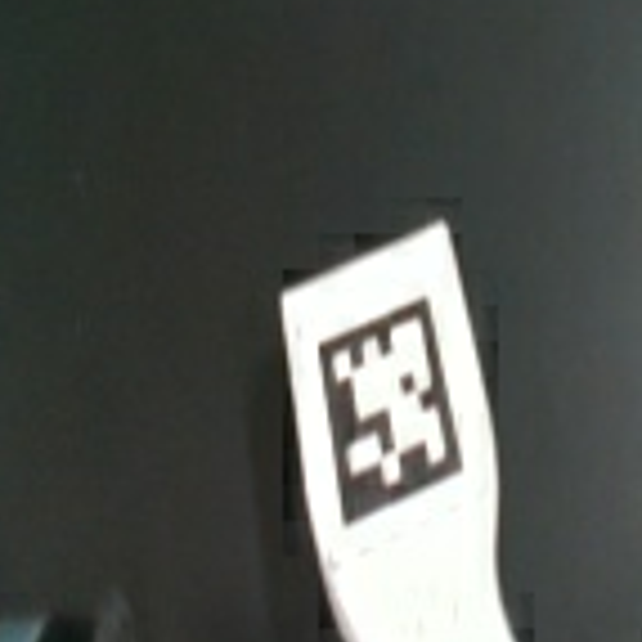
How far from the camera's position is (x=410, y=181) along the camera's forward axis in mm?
143

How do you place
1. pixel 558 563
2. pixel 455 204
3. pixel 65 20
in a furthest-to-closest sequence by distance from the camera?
pixel 65 20 → pixel 455 204 → pixel 558 563

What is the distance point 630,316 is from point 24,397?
0.114m

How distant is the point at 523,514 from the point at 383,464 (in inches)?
1.04

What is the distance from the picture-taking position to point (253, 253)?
14.3 cm

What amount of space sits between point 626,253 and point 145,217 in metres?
0.096

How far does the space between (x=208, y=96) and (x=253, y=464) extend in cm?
5.2

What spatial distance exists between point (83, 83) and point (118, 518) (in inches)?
2.41

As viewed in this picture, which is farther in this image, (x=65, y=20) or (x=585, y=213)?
(x=65, y=20)

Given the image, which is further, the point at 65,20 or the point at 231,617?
the point at 65,20

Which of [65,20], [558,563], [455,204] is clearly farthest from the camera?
[65,20]

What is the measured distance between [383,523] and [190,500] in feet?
0.124

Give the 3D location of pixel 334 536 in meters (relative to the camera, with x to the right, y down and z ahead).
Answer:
(0.002, 0.019, 0.110)

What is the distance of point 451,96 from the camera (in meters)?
0.149

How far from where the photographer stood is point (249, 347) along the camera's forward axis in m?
0.137

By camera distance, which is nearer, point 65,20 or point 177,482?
point 177,482

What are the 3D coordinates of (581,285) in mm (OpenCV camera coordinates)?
(50, -4, 131)

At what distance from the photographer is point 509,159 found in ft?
0.466

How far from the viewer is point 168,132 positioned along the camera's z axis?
0.155 meters

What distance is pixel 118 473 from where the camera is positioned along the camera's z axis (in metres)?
0.132

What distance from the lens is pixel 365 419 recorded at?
4.52 inches

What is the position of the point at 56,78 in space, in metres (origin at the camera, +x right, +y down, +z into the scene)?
(-0.058, -0.030, 0.164)

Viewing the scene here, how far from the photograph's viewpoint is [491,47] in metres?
0.152
